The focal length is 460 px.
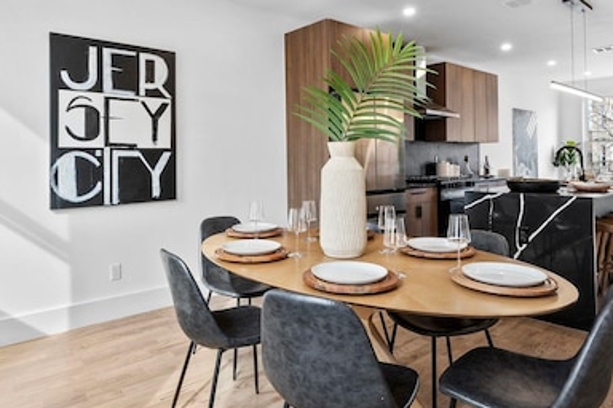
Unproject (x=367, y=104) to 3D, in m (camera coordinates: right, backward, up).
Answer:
(0.28, -2.03, 0.46)

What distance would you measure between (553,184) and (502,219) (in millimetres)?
441

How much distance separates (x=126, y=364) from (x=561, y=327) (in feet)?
9.47

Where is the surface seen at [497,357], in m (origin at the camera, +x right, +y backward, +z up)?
(0.69, -1.74, -0.55)

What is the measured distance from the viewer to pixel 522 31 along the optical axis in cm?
498

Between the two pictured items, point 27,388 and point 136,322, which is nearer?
point 27,388

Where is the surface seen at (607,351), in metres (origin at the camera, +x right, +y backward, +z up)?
(0.83, -1.33, -0.40)

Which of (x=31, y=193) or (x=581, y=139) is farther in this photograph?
(x=581, y=139)

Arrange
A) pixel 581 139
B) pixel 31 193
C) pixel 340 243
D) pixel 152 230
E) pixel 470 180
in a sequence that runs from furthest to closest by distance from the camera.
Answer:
pixel 581 139 > pixel 470 180 > pixel 152 230 > pixel 31 193 > pixel 340 243

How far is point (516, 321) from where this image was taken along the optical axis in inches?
138

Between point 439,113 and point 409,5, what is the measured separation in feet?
5.51

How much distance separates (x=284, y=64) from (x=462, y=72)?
273 cm

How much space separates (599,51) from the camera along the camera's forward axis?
6.00 meters

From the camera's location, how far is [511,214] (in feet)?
11.3

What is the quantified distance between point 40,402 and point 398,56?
2383 mm

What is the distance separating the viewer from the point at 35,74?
2910 mm

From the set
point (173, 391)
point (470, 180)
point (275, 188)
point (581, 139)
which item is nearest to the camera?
point (173, 391)

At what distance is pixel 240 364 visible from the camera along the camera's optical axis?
2760 mm

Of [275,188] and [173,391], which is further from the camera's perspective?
[275,188]

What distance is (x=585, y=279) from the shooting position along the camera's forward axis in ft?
10.5

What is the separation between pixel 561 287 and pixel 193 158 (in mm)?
2871

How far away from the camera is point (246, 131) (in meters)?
4.02

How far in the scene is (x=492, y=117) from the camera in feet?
21.2
